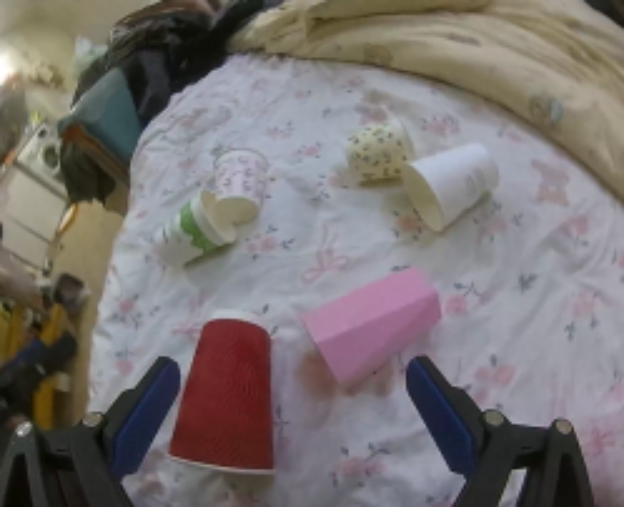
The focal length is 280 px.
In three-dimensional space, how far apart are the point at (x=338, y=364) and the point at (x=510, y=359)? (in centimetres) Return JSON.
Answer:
{"value_cm": 14.3}
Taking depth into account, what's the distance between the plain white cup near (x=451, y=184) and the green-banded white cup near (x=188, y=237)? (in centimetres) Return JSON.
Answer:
{"value_cm": 26.5}
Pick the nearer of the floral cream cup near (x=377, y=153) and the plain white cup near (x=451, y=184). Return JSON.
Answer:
{"value": "plain white cup"}
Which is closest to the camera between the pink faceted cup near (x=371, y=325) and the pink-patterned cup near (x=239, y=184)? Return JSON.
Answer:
{"value": "pink faceted cup"}
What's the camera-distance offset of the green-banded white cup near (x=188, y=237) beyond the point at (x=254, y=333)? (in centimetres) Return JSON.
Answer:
{"value_cm": 7.1}
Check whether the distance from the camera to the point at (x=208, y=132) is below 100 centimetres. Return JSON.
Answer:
{"value": true}
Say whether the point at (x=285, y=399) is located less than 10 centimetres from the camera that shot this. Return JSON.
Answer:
{"value": false}
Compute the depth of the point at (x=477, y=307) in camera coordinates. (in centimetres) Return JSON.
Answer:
{"value_cm": 20.9}
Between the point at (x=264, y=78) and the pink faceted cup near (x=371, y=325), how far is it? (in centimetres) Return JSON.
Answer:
{"value_cm": 55.0}
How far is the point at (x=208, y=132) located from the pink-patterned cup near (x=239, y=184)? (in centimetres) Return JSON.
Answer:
{"value_cm": 26.8}
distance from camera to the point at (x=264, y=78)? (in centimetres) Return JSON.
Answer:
{"value_cm": 51.4}
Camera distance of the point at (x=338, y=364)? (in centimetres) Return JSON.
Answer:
{"value_cm": 17.5}
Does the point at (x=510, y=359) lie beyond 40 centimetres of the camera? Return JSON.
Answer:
{"value": false}
